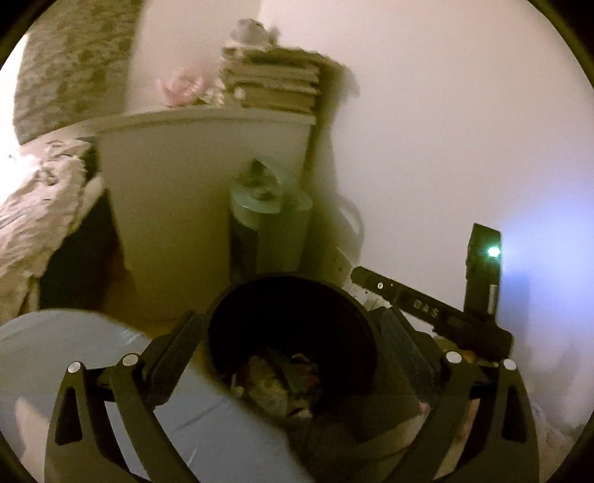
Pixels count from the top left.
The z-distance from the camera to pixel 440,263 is 34.0 cm.
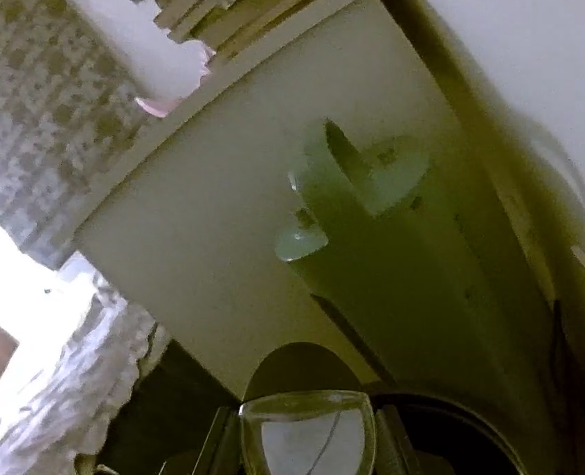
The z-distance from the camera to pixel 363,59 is 47.9 cm.
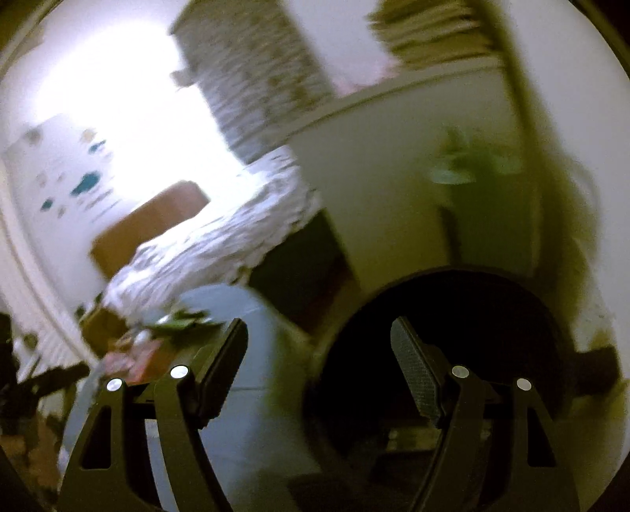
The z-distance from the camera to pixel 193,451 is 4.0 cm.
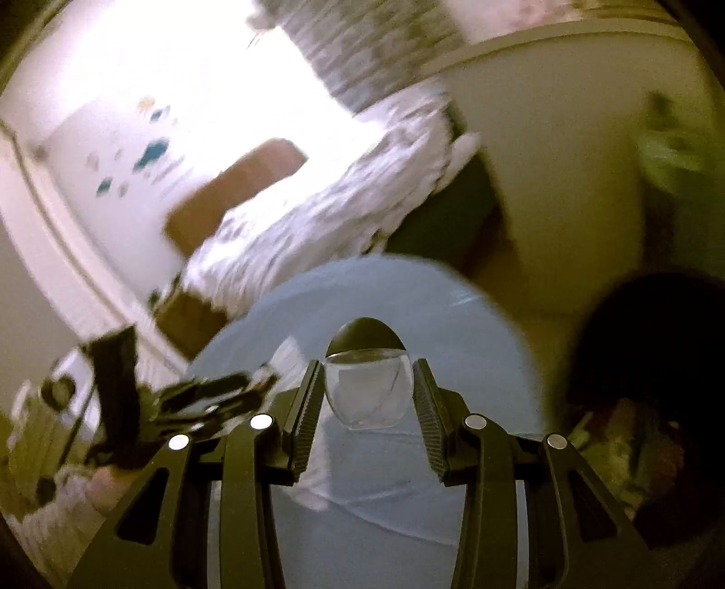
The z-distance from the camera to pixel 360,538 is 13.8 cm.
